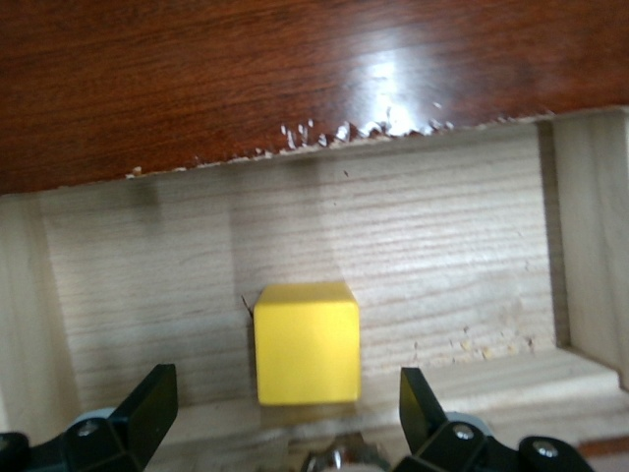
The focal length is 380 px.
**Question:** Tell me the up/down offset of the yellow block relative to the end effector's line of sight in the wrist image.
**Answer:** up 1.8cm

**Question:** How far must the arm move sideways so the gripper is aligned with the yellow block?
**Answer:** right 0.6cm

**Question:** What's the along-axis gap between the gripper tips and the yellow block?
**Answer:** approx. 1.3cm

